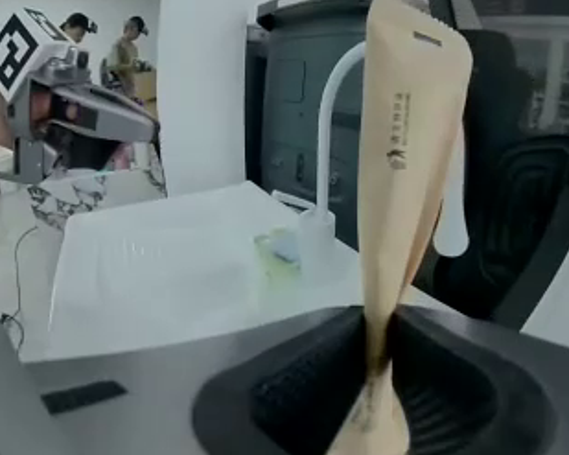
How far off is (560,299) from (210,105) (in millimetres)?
936

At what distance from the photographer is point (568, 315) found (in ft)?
0.69

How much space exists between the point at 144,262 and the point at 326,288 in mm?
341

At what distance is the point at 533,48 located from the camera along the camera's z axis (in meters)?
0.17

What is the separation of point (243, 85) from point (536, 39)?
827mm

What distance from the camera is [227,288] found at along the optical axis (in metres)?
0.48

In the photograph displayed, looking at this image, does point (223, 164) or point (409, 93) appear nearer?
point (409, 93)

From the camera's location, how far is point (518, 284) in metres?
0.26

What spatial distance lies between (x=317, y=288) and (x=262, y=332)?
14.34 inches

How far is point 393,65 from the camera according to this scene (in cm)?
8.9

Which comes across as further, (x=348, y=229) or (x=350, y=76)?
(x=348, y=229)

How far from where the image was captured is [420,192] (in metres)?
0.09

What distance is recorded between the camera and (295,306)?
1.406ft

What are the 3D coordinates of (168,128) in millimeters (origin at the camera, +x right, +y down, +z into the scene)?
(-351, -274, 801)

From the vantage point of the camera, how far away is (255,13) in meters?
0.74

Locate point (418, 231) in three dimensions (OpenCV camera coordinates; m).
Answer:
(0.050, 0.003, 0.097)

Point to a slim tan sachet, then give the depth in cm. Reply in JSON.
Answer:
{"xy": [406, 140], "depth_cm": 9.1}

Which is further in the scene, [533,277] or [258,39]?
[258,39]
